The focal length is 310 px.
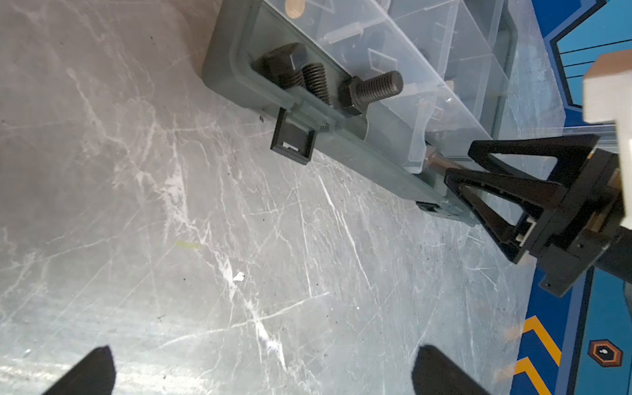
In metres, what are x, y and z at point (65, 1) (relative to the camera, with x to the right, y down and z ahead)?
(-0.107, -0.079, 0.117)

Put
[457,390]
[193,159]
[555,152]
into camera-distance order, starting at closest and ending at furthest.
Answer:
[457,390]
[193,159]
[555,152]

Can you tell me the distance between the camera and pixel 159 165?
0.153 metres

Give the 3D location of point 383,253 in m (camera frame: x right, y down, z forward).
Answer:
(0.061, 0.049, 0.314)

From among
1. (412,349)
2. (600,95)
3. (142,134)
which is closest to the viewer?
(142,134)

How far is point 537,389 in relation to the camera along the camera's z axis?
0.725m

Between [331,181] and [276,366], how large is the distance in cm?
13.4

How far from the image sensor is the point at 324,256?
0.254 metres

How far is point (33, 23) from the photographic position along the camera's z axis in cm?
11.0

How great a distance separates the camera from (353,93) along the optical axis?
235 mm

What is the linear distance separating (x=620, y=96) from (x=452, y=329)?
0.338m

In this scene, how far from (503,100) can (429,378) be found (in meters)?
0.327

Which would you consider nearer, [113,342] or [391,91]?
[113,342]

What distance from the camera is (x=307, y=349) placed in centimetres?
25.2

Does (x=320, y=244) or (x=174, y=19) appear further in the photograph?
(x=320, y=244)

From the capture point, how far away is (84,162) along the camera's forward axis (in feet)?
0.421

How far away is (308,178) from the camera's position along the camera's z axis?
0.232 meters

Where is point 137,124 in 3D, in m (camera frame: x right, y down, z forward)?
(-0.089, -0.034, 0.143)

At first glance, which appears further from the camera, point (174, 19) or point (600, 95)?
point (600, 95)

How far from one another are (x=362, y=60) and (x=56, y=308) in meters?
0.223

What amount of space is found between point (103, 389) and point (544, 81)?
77.4 centimetres

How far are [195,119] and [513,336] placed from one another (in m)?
0.722

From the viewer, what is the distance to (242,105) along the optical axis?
0.177m
